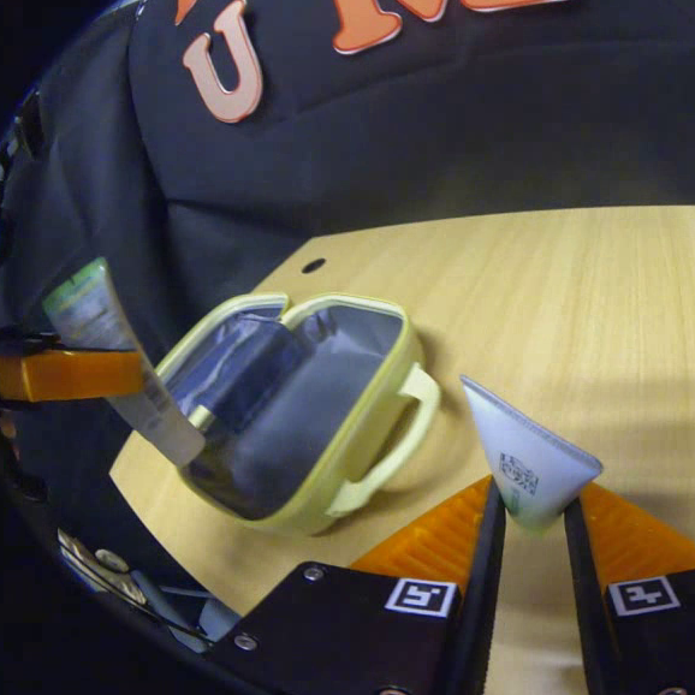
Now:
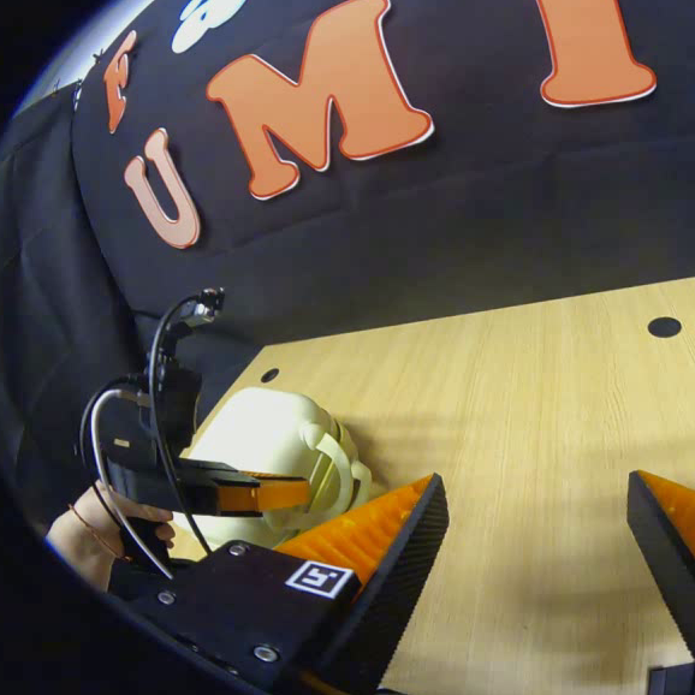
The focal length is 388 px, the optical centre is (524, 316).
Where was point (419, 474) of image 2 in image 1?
[510, 387]
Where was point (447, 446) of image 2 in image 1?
[555, 351]
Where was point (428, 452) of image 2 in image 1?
[527, 358]
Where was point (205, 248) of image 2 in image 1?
[262, 118]
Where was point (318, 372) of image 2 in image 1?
[373, 263]
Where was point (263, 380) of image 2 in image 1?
[305, 271]
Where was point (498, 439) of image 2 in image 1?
[628, 349]
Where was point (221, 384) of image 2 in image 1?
[254, 276]
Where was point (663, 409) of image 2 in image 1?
out of view
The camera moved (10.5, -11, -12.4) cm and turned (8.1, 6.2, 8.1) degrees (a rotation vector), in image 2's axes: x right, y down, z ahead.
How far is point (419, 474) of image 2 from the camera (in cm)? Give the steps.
In image 1: (510, 387)
Lens distortion: too large to triangulate
Estimated depth ≈ 47.0 cm
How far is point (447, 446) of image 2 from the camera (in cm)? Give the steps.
In image 1: (555, 351)
Lens distortion: too large to triangulate
Estimated depth ≈ 50.5 cm
